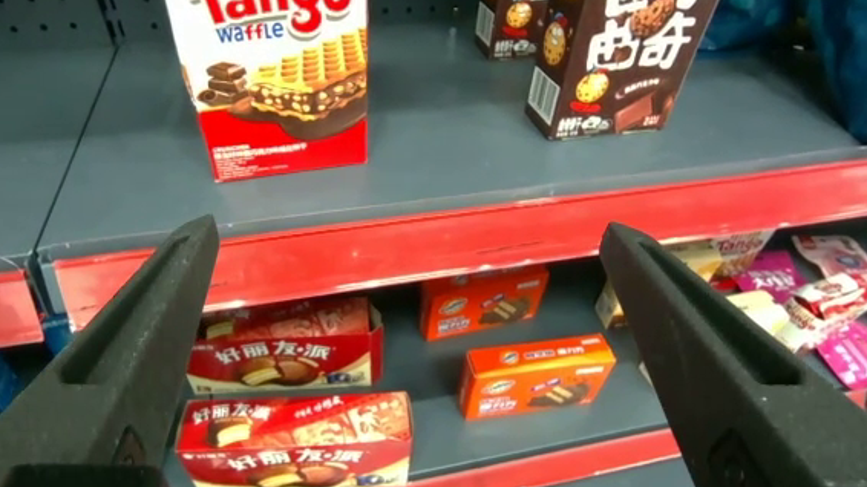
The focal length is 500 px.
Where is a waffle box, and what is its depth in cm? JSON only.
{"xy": [281, 66], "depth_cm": 28.4}
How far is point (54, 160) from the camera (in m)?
0.328
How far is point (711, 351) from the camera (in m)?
0.082
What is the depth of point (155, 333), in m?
0.088
